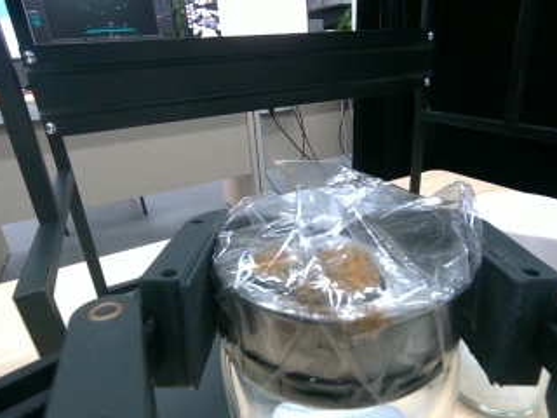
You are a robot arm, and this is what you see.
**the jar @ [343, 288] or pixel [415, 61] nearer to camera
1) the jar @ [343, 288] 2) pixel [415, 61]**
1

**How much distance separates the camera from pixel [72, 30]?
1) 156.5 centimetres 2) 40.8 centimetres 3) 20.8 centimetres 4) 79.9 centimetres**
1

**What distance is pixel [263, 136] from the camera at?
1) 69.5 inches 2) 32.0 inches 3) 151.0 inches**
1

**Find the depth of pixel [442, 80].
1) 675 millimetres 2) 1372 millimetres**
2

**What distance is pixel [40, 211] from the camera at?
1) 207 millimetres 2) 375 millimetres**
1

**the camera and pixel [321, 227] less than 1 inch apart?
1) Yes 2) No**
2

